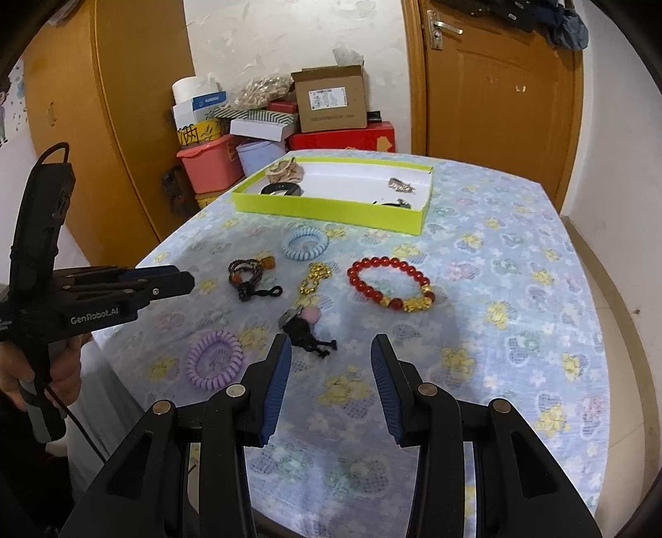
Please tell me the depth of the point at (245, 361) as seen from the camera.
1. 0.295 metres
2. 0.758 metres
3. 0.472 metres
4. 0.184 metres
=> 4
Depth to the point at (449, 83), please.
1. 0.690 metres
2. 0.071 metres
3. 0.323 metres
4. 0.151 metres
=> 1
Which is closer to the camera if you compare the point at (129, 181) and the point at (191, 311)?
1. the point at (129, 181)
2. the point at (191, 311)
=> 2
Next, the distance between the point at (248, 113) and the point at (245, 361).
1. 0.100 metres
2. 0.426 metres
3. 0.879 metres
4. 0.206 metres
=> 3
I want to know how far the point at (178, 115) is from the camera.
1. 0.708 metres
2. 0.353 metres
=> 1
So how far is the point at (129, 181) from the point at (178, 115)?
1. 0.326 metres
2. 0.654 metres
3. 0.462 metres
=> 1
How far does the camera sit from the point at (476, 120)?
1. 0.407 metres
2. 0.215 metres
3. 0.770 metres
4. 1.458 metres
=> 3
